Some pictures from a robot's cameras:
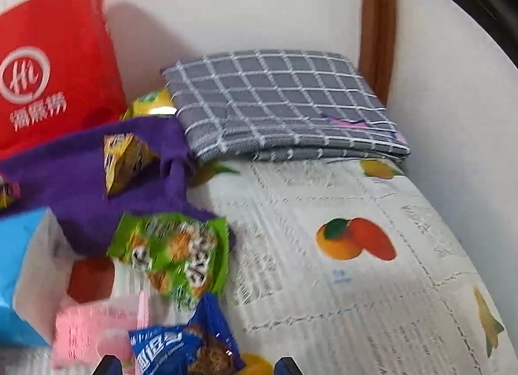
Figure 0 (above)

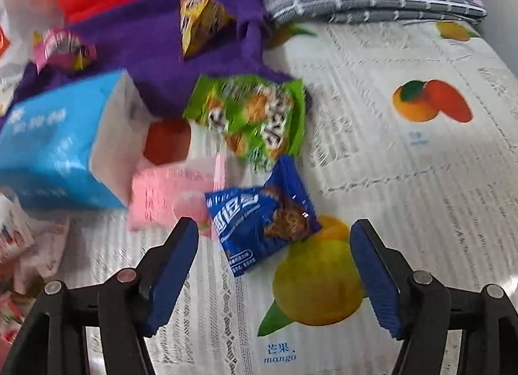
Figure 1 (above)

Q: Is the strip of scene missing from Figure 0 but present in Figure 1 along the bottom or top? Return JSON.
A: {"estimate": "bottom"}
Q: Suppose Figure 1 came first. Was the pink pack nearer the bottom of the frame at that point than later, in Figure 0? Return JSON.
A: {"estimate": "no"}
